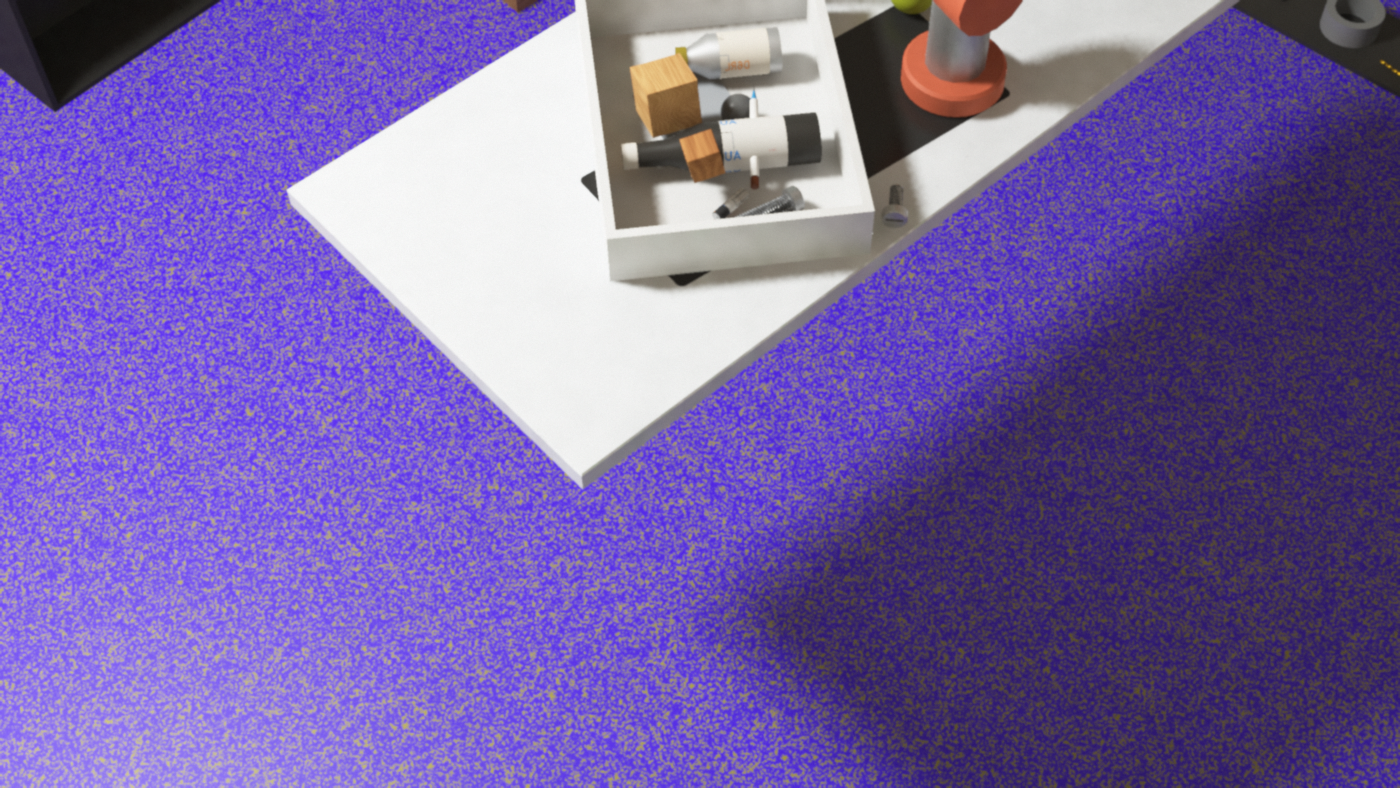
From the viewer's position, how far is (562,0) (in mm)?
3587

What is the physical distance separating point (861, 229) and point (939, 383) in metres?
1.008

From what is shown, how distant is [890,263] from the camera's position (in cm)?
320.5

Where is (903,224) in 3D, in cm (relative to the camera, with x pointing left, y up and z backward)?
(-23.5, 19.5, -213.8)

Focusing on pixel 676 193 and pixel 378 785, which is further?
pixel 378 785

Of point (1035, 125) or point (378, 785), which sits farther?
point (378, 785)

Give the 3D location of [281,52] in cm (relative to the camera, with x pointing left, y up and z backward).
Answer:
(79.3, 64.7, -351.3)

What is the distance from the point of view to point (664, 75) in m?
2.149

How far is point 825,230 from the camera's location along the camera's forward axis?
2081 mm

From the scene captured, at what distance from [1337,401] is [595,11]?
1466mm

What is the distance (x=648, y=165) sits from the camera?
2166 millimetres

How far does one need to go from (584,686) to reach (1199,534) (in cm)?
98.3

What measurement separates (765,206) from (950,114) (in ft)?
0.913

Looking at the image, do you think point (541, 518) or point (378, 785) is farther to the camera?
point (541, 518)

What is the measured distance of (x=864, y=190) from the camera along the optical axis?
2.081m

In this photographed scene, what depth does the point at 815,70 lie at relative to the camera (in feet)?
7.512

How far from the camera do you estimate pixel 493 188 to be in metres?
2.188

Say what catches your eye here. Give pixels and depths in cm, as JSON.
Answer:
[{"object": "bolt", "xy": [895, 209], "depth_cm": 212.3}, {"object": "bottle", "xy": [739, 143], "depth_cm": 214.9}]
